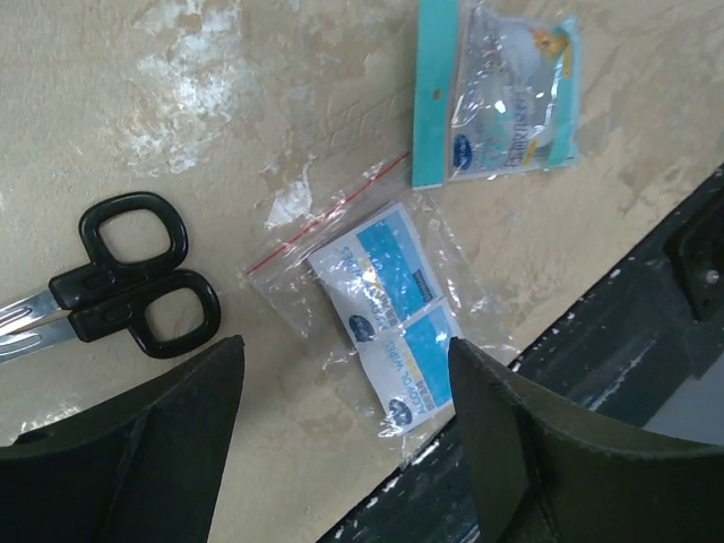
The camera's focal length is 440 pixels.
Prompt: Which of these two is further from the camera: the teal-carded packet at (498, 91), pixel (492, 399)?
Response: The teal-carded packet at (498, 91).

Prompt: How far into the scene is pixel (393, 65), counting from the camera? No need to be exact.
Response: 19 cm.

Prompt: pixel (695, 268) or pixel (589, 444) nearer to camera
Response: Pixel (589, 444).

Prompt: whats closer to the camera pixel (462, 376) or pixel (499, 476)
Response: Pixel (499, 476).

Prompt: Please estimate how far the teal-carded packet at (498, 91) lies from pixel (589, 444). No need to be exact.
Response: 18 cm.

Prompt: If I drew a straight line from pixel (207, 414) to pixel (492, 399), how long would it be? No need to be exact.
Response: 7 cm.

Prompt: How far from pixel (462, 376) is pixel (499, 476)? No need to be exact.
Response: 4 cm.

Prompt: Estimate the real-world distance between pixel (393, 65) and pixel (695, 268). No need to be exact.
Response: 24 cm.

